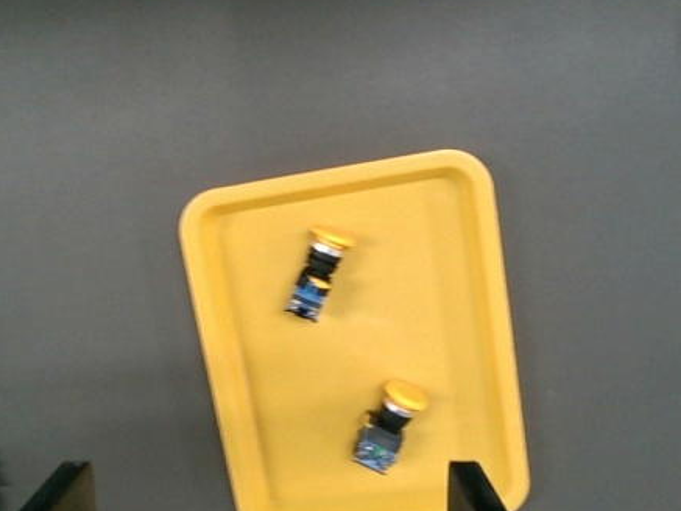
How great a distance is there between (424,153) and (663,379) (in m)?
0.297

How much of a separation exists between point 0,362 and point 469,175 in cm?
47.6

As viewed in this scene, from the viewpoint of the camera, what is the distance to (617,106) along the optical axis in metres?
0.520

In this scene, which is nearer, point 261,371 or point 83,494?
point 83,494

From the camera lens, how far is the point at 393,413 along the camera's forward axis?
525 mm

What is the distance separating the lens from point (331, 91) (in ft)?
1.718

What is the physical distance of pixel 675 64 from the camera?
1.690 ft

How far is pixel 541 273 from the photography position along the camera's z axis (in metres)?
0.542

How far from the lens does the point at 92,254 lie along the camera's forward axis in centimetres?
54.9

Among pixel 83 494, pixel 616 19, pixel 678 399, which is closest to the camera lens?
pixel 83 494

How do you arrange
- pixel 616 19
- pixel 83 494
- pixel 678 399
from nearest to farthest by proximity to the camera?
pixel 83 494 < pixel 616 19 < pixel 678 399

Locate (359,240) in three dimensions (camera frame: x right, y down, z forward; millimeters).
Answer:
(16, -13, 538)

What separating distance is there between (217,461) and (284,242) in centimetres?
22.7

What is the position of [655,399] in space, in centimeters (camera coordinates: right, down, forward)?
(28.2, 13.0, 55.6)

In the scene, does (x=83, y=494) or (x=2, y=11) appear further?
(x=2, y=11)

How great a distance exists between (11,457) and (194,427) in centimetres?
19.5

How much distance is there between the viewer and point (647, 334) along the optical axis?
1.796 feet

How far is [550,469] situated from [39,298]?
1.668ft

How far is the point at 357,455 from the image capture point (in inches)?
21.04

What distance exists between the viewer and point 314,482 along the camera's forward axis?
1.881 ft

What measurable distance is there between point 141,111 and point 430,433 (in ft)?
1.297

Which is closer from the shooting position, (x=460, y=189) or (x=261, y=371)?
(x=460, y=189)

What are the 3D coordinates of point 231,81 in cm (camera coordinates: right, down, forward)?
(-9.6, -15.2, 52.4)
